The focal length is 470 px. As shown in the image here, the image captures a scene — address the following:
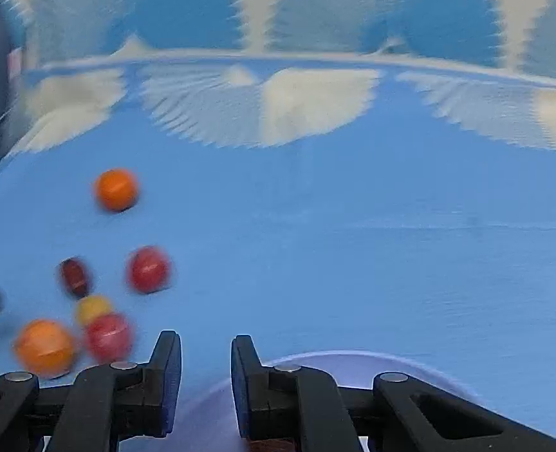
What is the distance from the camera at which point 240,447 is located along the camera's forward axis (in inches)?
9.41

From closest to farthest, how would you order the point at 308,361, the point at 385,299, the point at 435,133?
the point at 308,361
the point at 385,299
the point at 435,133

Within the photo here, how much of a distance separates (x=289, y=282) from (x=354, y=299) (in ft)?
0.154

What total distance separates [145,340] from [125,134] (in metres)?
0.275

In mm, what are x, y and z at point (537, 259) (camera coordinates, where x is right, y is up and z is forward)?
(196, -24, 326)

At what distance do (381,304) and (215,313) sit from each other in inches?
4.37

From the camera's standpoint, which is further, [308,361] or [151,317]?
[151,317]

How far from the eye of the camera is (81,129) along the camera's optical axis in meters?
0.527

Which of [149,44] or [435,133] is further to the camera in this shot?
[149,44]

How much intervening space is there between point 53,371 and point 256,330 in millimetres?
133

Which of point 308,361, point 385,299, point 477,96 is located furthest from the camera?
point 477,96

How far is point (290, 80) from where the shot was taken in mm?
526

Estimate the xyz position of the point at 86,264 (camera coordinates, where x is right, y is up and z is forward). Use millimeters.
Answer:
(-150, -31, 359)

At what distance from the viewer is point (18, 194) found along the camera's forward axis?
437 millimetres

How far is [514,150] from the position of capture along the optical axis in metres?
0.423

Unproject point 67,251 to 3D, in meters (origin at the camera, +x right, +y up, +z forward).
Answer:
(-0.172, -0.021, 0.372)

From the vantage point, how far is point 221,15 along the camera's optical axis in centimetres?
51.8

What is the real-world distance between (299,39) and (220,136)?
15.8 centimetres

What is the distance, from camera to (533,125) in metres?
0.451

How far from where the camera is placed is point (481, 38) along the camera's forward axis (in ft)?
1.641

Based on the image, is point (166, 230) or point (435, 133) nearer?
point (166, 230)

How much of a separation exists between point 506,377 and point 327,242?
163 mm

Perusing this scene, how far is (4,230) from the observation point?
394 mm
